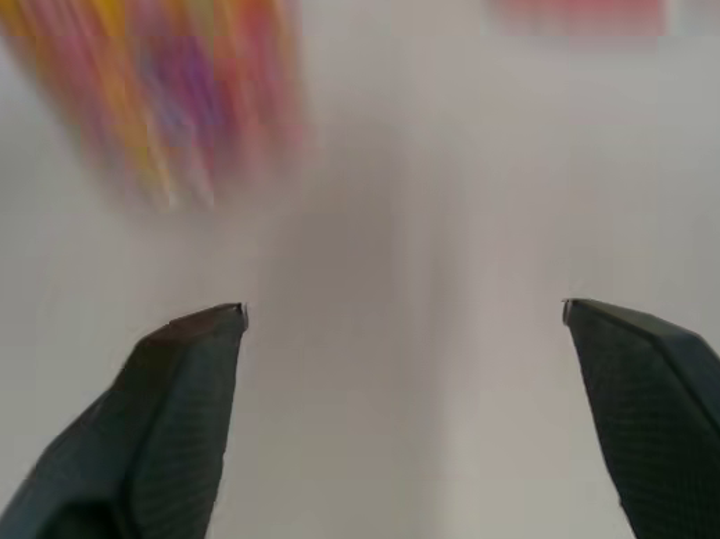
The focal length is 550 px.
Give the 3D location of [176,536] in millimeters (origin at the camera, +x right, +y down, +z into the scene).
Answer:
(-22, 33, 67)

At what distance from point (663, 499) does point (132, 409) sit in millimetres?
67

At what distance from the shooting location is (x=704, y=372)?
0.07 metres

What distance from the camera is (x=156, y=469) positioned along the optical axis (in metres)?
0.06

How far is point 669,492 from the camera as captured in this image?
66 millimetres

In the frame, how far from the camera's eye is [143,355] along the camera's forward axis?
74 mm

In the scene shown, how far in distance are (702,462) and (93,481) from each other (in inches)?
2.67

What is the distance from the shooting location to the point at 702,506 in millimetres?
60

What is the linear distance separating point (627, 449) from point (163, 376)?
6.5cm

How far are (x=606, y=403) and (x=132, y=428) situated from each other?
68 mm

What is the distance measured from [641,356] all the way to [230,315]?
0.07m

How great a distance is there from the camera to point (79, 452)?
2.40 inches

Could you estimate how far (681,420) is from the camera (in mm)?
64

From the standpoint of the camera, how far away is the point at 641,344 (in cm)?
7.4

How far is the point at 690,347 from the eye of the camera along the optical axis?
70mm

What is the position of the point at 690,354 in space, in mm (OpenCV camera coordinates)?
(43, 11, 68)

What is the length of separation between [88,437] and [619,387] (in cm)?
7.1

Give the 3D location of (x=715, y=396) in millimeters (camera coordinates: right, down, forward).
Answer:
(42, 15, 62)
